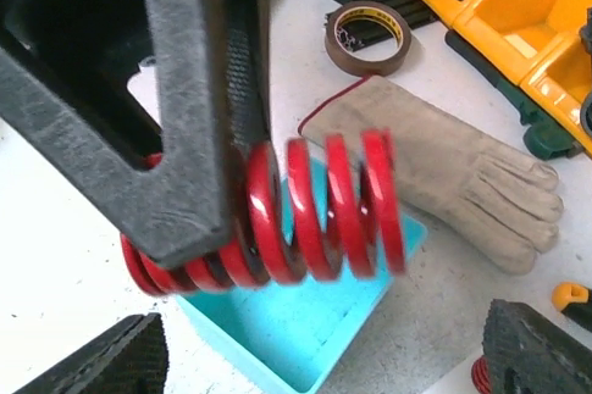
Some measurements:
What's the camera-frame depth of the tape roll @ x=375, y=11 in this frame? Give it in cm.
Roughly 56.5cm from the viewpoint.
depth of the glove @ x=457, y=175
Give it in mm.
Approximately 430mm.
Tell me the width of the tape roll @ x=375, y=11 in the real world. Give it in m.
Around 0.099m, I'd say.
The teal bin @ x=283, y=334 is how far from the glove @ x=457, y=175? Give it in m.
Just about 0.210m.
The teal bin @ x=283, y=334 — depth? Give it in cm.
Depth: 34.1cm.
